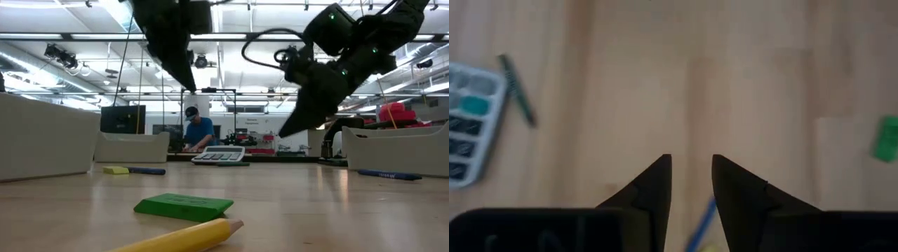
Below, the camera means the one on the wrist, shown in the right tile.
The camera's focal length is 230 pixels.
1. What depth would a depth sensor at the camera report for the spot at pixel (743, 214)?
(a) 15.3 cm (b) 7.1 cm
b
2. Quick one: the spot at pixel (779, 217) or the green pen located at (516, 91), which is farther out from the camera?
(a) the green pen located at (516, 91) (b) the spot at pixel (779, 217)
a
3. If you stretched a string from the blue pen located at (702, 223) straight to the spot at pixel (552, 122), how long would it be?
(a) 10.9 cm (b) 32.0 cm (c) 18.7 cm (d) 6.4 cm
c
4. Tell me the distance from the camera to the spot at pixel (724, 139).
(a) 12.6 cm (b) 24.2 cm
b
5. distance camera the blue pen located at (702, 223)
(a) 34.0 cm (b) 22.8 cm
b
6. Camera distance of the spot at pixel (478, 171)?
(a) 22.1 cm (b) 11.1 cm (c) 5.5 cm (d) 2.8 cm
a
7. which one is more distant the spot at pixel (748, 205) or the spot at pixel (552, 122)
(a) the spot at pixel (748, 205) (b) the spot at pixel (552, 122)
b
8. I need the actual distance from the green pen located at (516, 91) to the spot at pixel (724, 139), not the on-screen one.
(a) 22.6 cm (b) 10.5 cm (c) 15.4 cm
a
